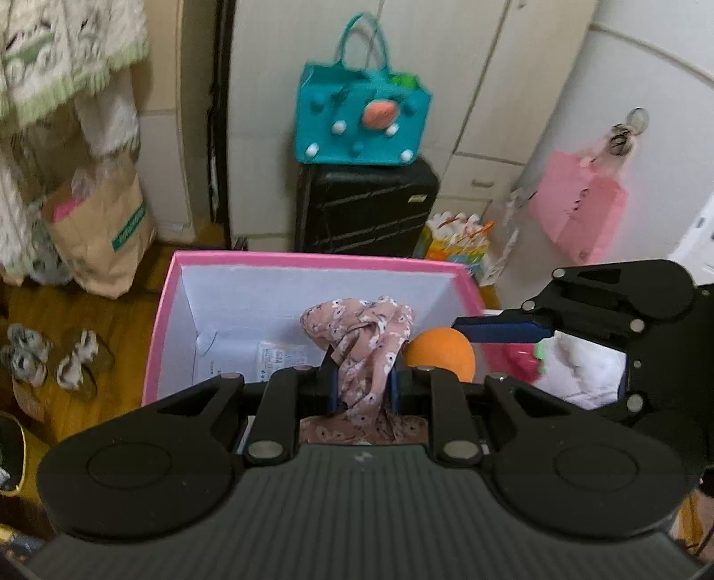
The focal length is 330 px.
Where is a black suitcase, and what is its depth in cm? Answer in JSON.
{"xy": [366, 210], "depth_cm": 83.4}
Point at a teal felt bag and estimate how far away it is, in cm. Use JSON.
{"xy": [362, 118], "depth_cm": 65.9}
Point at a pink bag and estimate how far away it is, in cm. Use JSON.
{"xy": [580, 210], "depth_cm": 81.9}
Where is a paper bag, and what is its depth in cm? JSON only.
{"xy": [101, 232], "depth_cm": 67.1}
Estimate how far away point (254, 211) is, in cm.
102.4
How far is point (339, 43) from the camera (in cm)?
67.0
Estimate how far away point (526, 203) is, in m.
1.095
